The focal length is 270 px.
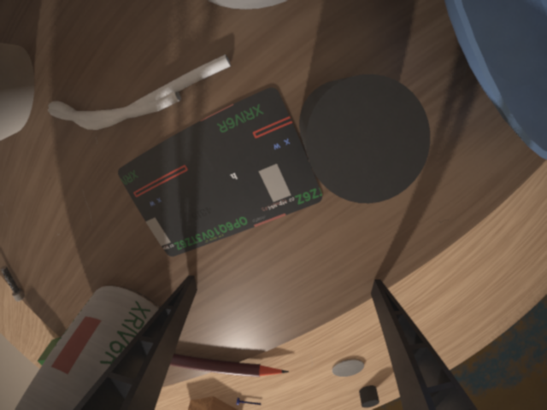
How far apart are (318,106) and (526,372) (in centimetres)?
51.1

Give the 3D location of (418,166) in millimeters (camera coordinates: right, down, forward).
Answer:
(43, -11, 72)

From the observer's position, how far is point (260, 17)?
0.089m

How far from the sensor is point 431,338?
0.163 metres

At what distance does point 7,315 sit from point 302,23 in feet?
1.411

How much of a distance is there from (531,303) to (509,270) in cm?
7.8

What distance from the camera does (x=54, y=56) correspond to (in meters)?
0.093

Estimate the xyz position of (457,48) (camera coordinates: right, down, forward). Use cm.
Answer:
(8.2, -7.0, 8.6)

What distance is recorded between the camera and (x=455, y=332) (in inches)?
6.36

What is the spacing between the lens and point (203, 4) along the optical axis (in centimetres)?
8.7

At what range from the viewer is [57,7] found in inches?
3.19

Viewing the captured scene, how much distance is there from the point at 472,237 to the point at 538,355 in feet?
1.286

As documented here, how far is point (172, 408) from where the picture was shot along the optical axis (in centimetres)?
23.4

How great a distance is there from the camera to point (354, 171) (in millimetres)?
73
